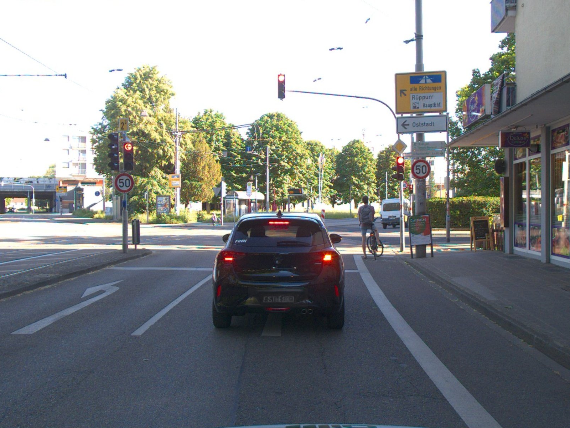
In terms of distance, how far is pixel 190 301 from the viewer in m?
9.37

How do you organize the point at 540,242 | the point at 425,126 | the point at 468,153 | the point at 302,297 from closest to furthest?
the point at 302,297 < the point at 540,242 < the point at 425,126 < the point at 468,153

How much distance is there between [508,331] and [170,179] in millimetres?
51112

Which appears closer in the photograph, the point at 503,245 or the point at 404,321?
the point at 404,321

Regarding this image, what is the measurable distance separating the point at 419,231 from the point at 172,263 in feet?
76.0

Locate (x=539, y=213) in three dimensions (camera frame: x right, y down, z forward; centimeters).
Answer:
(662, -1, 1481)

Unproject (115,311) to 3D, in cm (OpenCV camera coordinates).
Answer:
(-247, 136, 847)

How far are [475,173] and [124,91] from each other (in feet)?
117

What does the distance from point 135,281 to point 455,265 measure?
24.4 feet

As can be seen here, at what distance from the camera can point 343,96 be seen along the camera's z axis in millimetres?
20684

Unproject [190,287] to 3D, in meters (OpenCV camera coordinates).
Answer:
(-1.79, 1.33, 11.01)

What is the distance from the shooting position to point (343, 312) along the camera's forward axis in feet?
26.5

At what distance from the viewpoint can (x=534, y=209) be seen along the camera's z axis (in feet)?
49.9

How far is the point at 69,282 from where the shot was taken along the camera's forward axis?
11.6 metres

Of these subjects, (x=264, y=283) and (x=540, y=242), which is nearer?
(x=264, y=283)

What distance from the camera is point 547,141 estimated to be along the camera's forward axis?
44.5 ft

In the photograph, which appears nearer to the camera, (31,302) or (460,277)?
(31,302)

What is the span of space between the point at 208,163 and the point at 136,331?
5763 centimetres

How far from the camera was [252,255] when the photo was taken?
7.01 m

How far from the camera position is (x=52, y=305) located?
9.11m

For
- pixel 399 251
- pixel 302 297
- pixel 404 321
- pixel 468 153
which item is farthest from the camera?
pixel 468 153

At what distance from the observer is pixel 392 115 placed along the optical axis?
17.6m

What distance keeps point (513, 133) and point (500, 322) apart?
7270 millimetres
